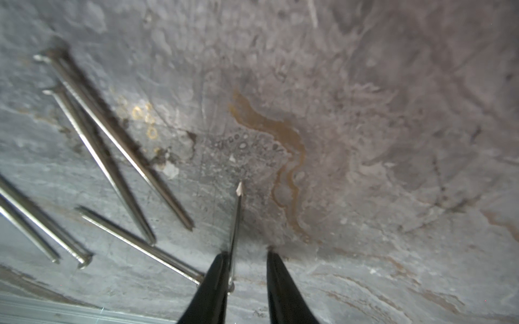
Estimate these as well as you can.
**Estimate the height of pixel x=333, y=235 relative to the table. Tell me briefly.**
It's 0.0 cm up.

